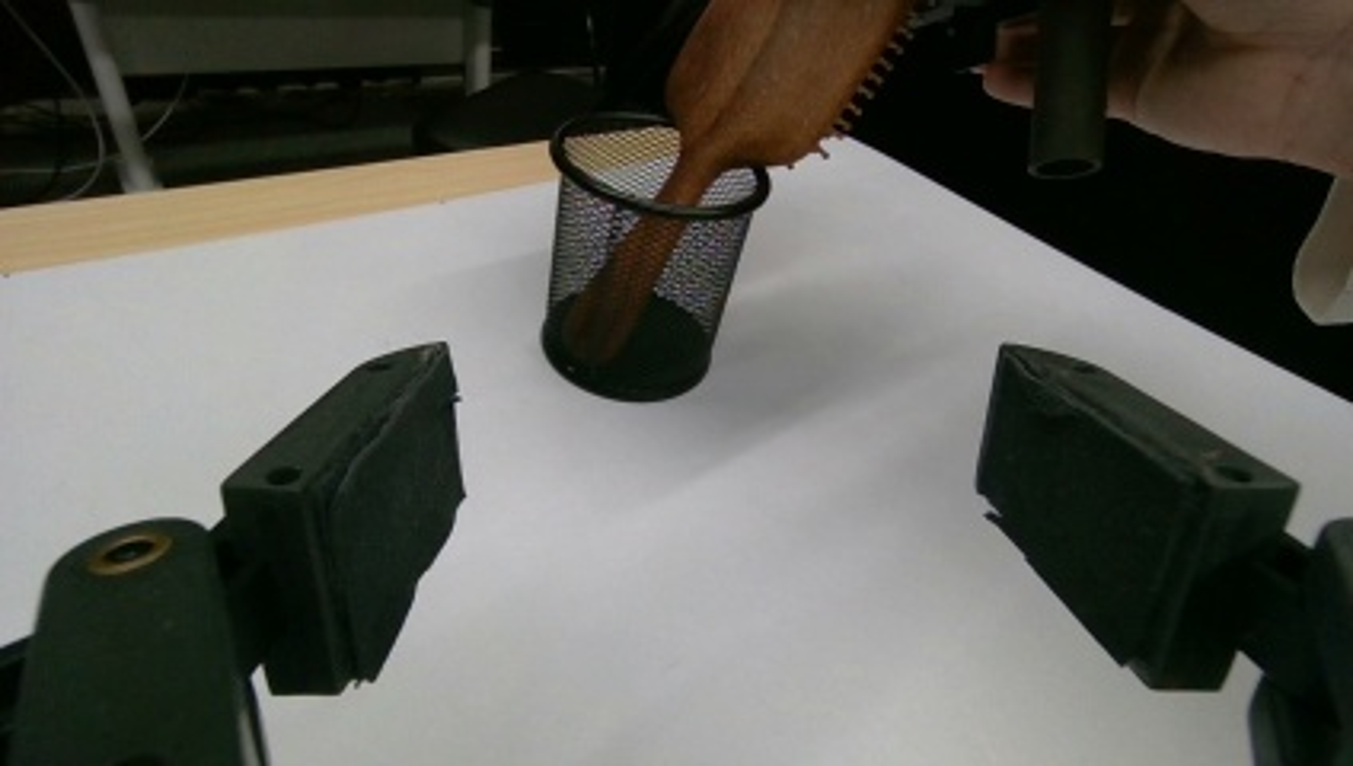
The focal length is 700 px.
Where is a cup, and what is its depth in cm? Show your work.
Position in the image: (633, 327)
Edge pixels: (583, 389), (673, 129)
Size in the image = √((673 - 583)² + (389 - 129)²) = 275 px
Physical size ≈ 12.5 cm
Distance from the camera = focal length · physical size / size in the image = 700 · 12.5 / 275 = 31.8 cm
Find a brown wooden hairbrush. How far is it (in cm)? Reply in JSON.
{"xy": [777, 62], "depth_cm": 28.2}
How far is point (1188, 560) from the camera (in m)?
0.07
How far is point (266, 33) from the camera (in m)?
1.41
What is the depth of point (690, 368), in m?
0.32
